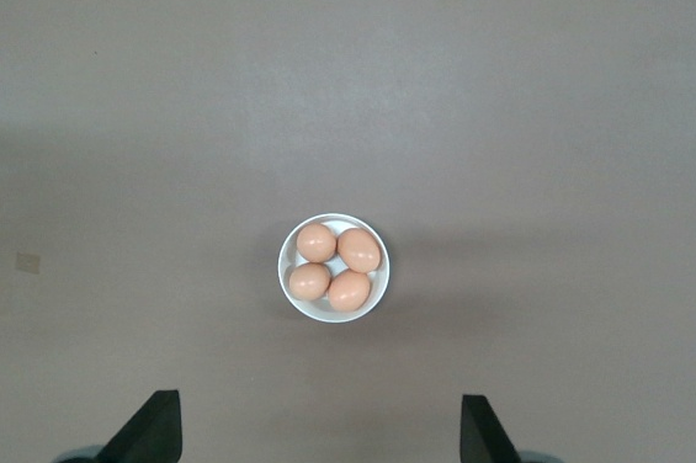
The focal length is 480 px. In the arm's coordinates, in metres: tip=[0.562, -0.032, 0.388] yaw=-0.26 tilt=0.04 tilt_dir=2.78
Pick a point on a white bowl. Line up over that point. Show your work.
White bowl: pixel (338, 222)
Going straight down, the gripper lands at: (355, 249)
Error right in the picture ≈ -0.020 m
Error up in the picture ≈ 0.026 m
Picture right, in the arm's axes = (cos(yaw), sin(yaw)) = (cos(-0.26), sin(-0.26)) = (0.966, -0.257)
Picture up, in the arm's axes = (-sin(yaw), cos(yaw)) = (0.257, 0.966)
Move = error right * picture right + error up * picture up = -0.020 * (0.966, -0.257) + 0.026 * (0.257, 0.966) = (-0.013, 0.030) m
New position = tip + move = (0.562, -0.032) + (-0.013, 0.030) = (0.549, -0.002) m
Distance to move = sqrt((-0.013)^2 + 0.030^2) = 0.033 m
Lined up before the move (within 0.02 m)? 0.033 >= 0.02, so no
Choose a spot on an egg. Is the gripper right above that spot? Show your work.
Egg: pixel (357, 246)
Going straight down, the gripper lands at: (355, 249)
Error right in the picture ≈ 0.002 m
Error up in the picture ≈ 0.003 m
Picture right, in the arm's axes = (cos(yaw), sin(yaw)) = (cos(-0.26), sin(-0.26)) = (0.966, -0.257)
Picture up, in the arm's axes = (-sin(yaw), cos(yaw)) = (0.257, 0.966)
Move = error right * picture right + error up * picture up = 0.002 * (0.966, -0.257) + 0.003 * (0.257, 0.966) = (0.003, 0.002) m
New position = tip + move = (0.562, -0.032) + (0.003, 0.002) = (0.565, -0.030) m
Distance to move = sqrt(0.003^2 + 0.002^2) = 0.004 m
Lined up (within 0.02 m)? 0.004 < 0.02, so yes
